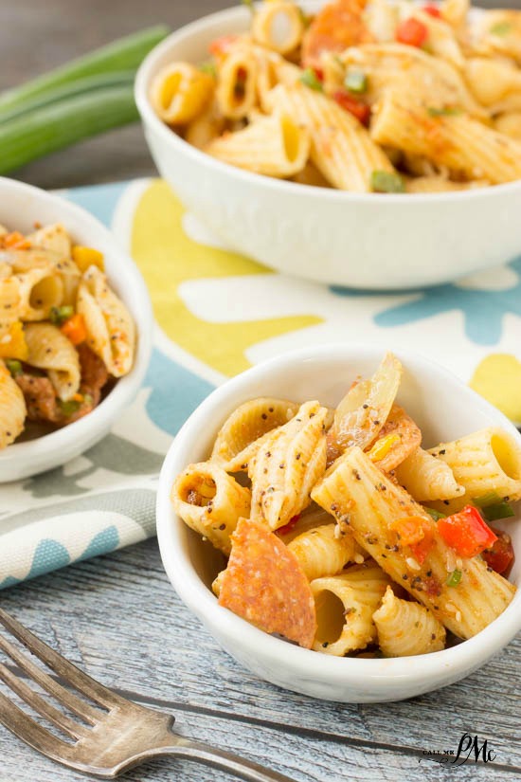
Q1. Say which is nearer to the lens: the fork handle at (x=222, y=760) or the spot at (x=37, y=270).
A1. The fork handle at (x=222, y=760).

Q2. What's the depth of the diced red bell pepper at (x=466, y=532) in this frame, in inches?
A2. Close to 13.7 in.

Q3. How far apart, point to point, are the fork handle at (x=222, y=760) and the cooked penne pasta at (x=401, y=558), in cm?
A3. About 6.2 cm.

